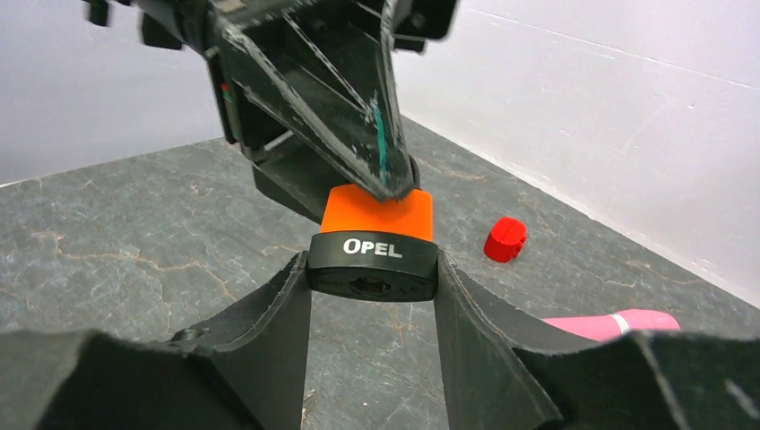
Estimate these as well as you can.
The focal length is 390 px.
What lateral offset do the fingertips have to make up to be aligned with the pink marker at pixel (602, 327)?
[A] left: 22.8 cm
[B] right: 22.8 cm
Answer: B
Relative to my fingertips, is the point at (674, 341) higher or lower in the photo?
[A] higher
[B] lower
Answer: B
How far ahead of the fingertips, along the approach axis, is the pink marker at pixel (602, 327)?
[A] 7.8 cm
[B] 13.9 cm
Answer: A
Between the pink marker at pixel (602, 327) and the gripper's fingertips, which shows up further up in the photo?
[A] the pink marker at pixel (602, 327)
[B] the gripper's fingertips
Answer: B
